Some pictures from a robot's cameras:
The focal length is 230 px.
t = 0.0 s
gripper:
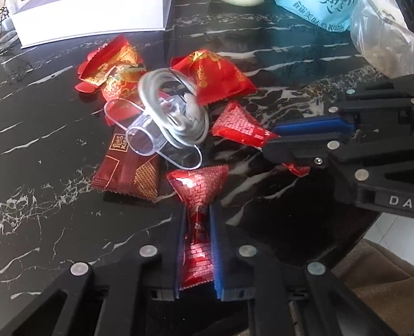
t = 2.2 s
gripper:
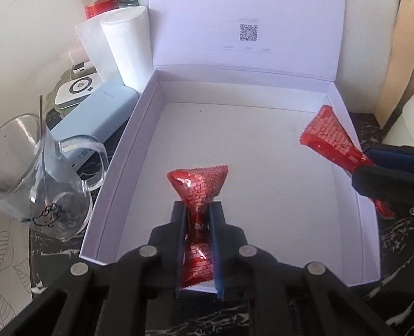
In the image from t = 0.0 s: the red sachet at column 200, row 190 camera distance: 4.8 in
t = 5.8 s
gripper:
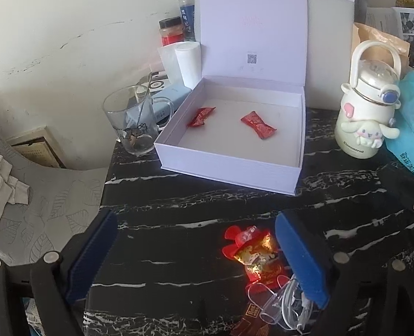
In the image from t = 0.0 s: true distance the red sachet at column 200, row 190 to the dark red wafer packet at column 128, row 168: 1.9 in
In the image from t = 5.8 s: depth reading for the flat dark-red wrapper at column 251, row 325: 7.7 in
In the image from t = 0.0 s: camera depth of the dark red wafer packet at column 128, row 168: 5.3 in
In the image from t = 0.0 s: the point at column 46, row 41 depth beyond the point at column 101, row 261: 3.6 in
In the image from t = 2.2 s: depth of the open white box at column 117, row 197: 7.3 in
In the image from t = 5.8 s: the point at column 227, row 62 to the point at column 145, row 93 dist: 7.3 in
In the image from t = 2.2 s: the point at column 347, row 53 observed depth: 8.1 in
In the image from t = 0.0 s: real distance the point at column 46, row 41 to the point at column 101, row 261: 11.3 in
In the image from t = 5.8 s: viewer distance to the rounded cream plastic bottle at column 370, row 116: 10.2 in
